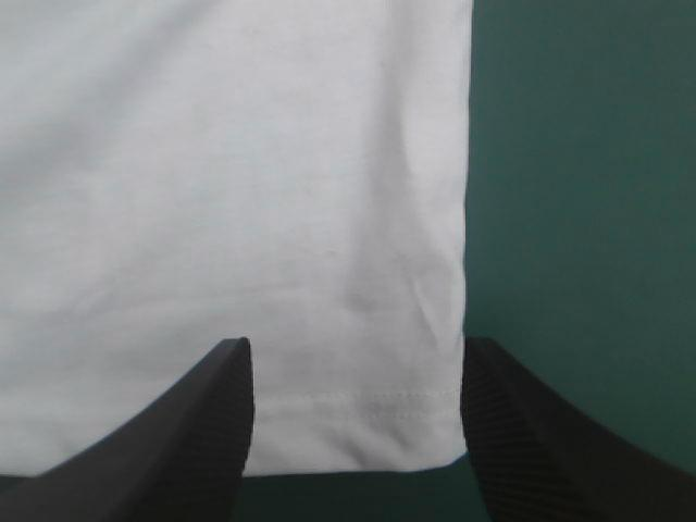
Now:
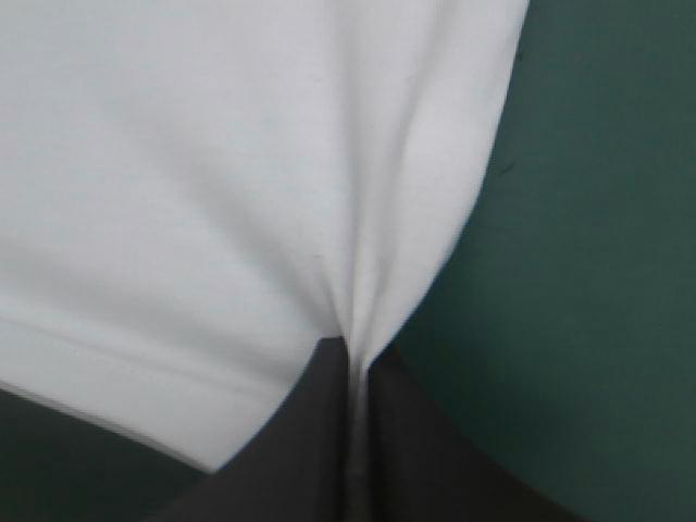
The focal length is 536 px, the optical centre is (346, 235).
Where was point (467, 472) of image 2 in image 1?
on the gripper
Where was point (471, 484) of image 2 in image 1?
on the gripper
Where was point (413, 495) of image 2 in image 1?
on the gripper
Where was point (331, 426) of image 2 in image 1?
on the gripper
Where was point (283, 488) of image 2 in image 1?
on the gripper
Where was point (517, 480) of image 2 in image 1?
on the gripper
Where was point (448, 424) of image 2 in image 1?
on the gripper
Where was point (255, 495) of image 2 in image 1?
on the gripper
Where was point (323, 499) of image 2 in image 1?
on the gripper
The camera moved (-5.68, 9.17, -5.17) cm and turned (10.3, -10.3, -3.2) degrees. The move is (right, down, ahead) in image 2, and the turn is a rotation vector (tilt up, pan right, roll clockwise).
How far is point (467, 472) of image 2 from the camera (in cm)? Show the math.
Same point in image 1: it moves with the camera, so can't triangulate
Depth by eye ≈ 7.0 cm
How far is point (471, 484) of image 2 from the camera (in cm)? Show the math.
Same point in image 1: it moves with the camera, so can't triangulate
Depth by eye ≈ 6.7 cm
